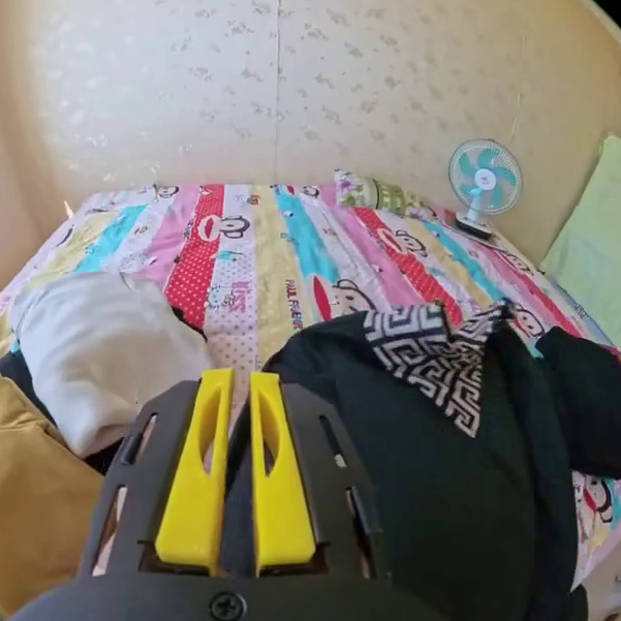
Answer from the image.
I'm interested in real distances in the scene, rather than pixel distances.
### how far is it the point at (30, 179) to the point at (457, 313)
Close to 217.7 cm.

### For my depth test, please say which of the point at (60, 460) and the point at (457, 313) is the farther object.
Looks like the point at (457, 313).

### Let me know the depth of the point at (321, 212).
The depth is 129.8 cm.

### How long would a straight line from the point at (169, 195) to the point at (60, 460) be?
It comes to 134.5 cm.

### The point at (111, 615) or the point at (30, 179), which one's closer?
It's the point at (111, 615).

